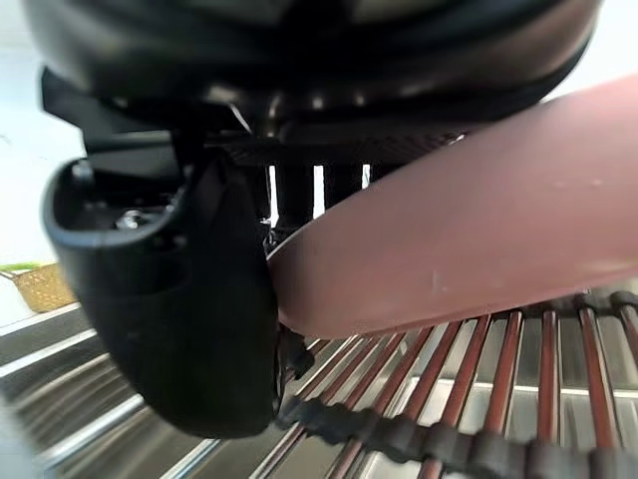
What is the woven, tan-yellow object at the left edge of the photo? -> Basket
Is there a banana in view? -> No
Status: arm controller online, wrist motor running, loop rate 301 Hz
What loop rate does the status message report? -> 301 Hz
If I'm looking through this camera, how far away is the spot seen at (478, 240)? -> ~8.3 centimeters.
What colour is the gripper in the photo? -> Black
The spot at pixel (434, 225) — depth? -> ~8.4 centimeters.
